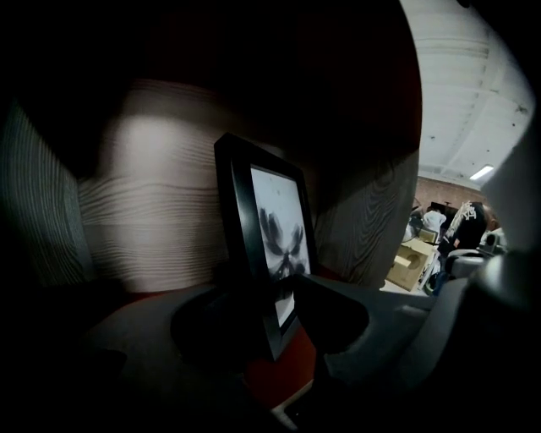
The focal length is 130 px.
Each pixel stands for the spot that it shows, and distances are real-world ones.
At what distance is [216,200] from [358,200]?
0.177m

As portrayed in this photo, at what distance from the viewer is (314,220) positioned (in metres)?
0.210

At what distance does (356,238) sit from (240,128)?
197 mm

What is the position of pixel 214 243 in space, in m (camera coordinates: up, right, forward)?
(-0.029, -0.057, 0.119)

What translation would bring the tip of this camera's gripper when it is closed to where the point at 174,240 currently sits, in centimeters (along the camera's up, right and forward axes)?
(3.0, -9.4, -1.3)

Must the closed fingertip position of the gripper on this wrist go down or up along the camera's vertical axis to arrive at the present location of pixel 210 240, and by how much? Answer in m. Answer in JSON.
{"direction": "up", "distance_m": 0.028}

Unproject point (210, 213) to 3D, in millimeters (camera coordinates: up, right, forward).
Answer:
(1, -56, 111)

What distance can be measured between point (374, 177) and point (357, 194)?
0.109ft

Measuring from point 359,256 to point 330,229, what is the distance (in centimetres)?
6.0

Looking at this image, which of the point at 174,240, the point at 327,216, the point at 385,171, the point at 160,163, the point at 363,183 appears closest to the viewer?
the point at 160,163

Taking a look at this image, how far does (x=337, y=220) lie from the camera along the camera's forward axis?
7.22 inches

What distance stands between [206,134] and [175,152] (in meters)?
0.030

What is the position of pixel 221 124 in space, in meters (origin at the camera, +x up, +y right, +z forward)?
(0.081, -0.045, 0.097)

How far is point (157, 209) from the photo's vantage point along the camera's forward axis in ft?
0.273

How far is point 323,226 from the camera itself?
20.4 centimetres

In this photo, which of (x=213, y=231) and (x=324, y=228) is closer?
(x=213, y=231)

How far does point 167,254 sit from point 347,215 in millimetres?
222

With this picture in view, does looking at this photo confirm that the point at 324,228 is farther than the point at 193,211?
Yes

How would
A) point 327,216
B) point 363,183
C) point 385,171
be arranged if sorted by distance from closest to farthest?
1. point 385,171
2. point 363,183
3. point 327,216

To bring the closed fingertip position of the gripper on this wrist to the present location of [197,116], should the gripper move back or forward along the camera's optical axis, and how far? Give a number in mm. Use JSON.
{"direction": "back", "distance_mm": 28}

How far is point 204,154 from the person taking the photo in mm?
95

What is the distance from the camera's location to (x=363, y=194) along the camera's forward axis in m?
0.151

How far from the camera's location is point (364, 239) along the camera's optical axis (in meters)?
0.150

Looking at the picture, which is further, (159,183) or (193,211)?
(193,211)

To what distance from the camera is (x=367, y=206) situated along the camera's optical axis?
14.8 centimetres

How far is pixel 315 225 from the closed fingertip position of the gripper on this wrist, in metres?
0.130

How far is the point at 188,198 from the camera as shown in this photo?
96 mm
